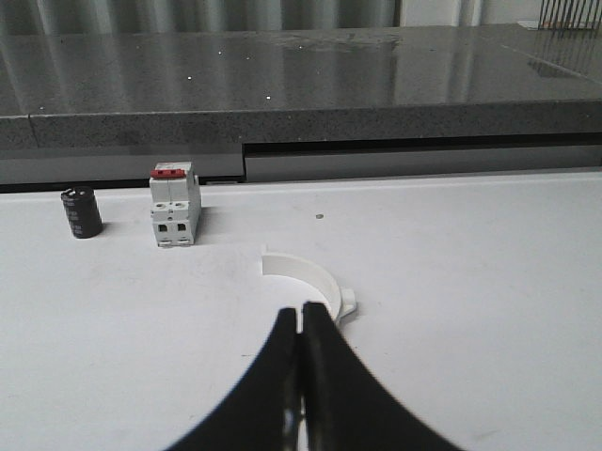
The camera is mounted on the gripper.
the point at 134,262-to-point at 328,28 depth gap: 60.2 centimetres
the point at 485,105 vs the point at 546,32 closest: the point at 485,105
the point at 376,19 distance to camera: 103.8 centimetres
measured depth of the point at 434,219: 50.5 centimetres
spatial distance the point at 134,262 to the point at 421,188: 34.3 centimetres
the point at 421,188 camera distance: 57.2 centimetres
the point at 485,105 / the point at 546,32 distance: 56.7 centimetres
